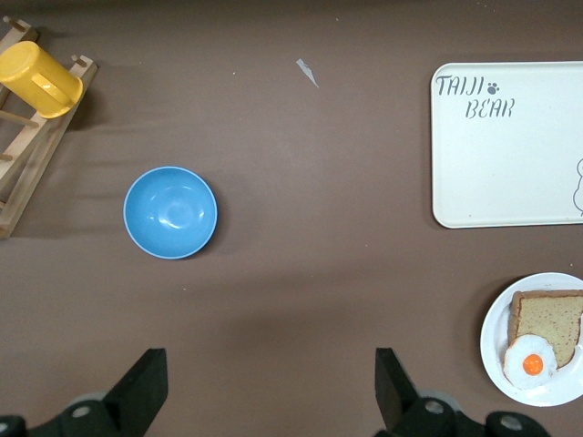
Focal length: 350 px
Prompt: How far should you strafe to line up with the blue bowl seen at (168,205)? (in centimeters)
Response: left by 18.4

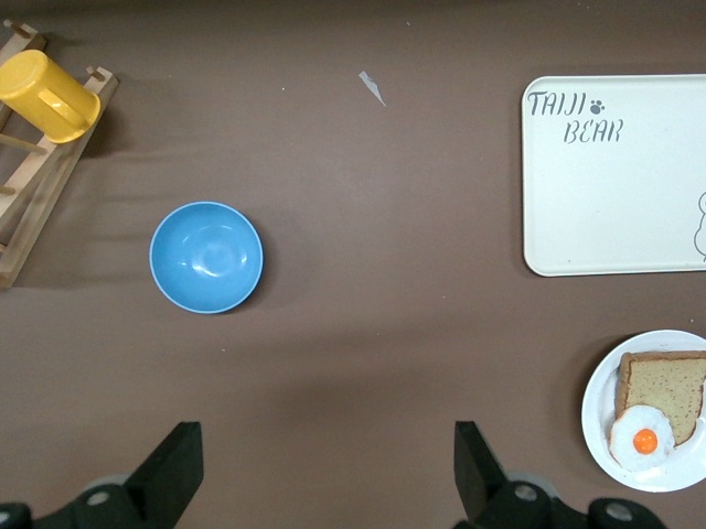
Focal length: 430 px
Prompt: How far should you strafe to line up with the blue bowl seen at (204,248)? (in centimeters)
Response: left by 18.4

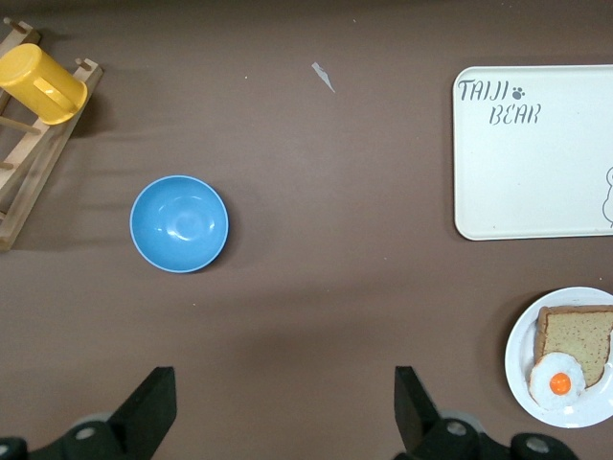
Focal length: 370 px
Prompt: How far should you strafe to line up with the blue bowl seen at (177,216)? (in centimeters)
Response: left by 18.4

